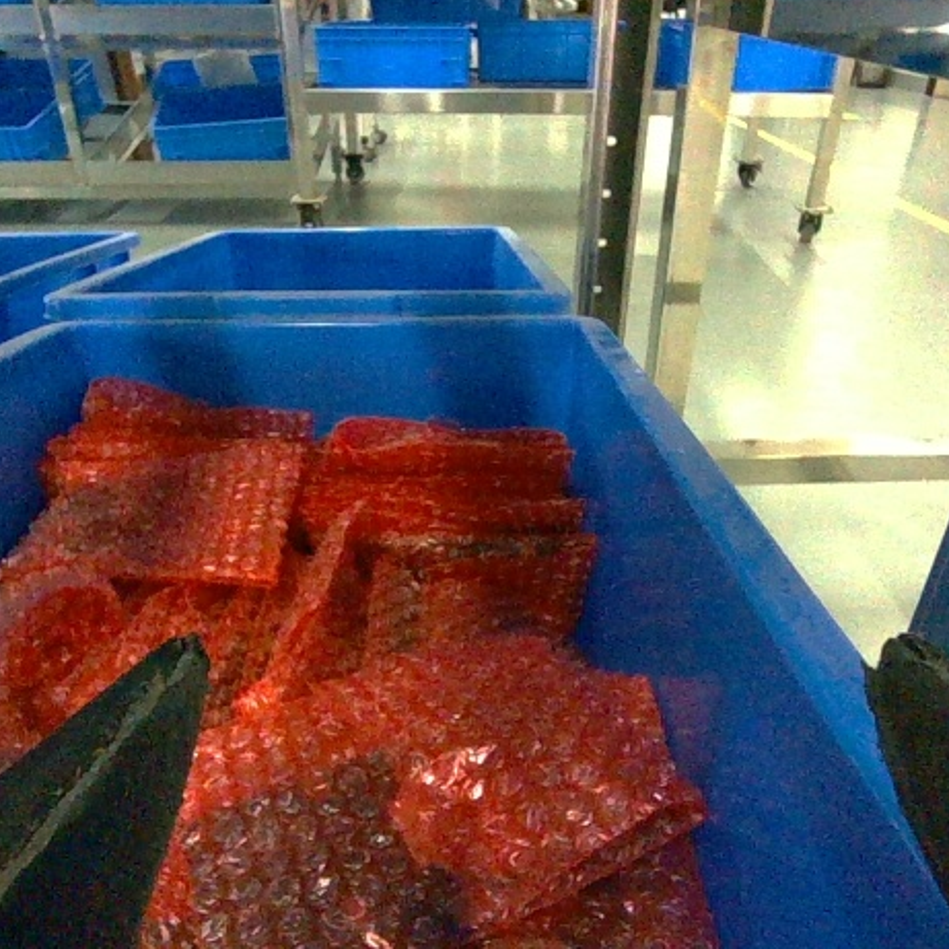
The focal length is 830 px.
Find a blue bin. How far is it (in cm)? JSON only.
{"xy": [291, 274], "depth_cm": 97.6}
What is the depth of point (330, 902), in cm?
21.5
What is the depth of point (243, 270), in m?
0.973
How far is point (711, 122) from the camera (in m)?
0.733
